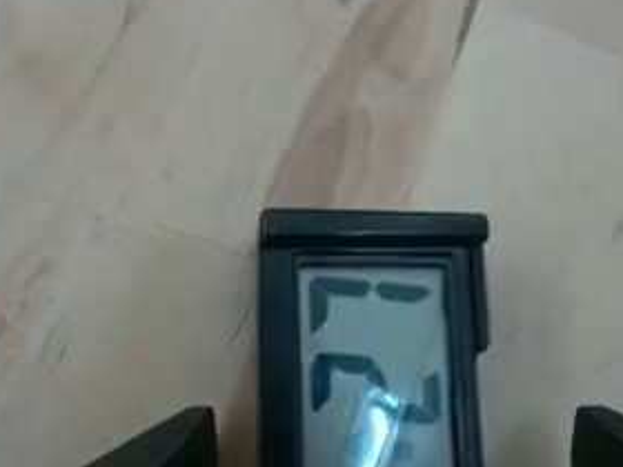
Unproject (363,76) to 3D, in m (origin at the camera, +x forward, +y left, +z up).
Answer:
(0.131, -0.009, 0.028)

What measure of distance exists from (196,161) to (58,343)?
0.037m

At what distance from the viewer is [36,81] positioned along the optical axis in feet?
0.407

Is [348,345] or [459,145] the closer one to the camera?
[348,345]

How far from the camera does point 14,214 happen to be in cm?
11.6

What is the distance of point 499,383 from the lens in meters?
0.116

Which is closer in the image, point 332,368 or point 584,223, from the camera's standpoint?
point 332,368

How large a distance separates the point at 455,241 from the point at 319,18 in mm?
50

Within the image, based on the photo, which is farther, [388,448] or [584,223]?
[584,223]

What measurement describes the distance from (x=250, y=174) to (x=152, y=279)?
0.024 metres

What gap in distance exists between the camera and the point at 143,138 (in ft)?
0.403

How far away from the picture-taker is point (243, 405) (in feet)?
0.363

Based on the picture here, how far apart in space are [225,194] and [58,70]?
35mm

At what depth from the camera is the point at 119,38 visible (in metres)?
0.128

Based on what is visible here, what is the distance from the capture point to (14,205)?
0.383ft

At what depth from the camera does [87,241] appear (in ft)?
0.382

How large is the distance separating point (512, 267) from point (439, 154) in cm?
2.4

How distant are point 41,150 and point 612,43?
106 millimetres

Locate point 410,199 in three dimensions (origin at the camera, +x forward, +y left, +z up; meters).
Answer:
(0.125, -0.017, 0.006)

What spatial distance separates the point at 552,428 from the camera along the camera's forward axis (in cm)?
11.5

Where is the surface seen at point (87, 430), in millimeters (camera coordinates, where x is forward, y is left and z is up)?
(107, 34, -30)
